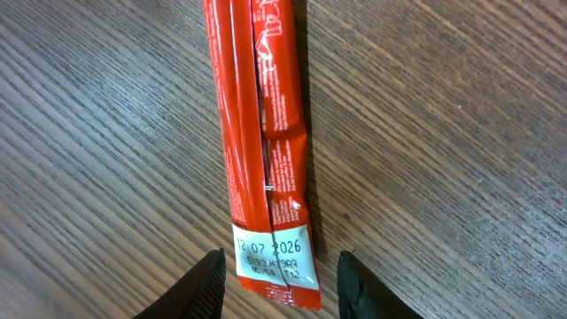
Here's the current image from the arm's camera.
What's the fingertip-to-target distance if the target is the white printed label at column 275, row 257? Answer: About 0.3 cm.
